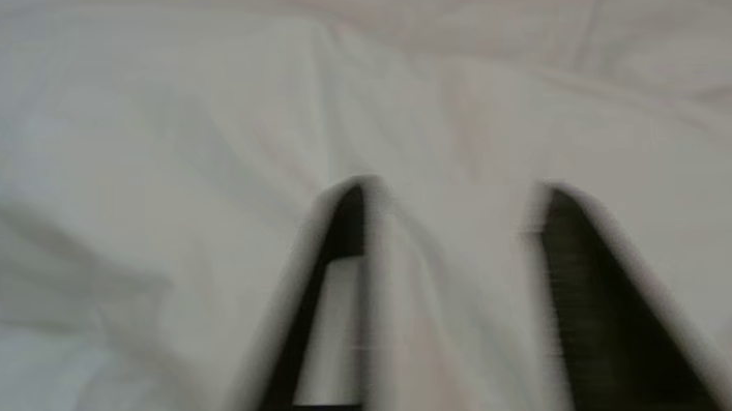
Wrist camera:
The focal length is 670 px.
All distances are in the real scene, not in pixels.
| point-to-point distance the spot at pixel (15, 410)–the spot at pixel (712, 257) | 16.2in |
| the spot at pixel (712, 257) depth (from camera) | 15.6in |
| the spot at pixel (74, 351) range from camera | 15.0in |
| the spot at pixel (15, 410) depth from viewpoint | 14.3in |
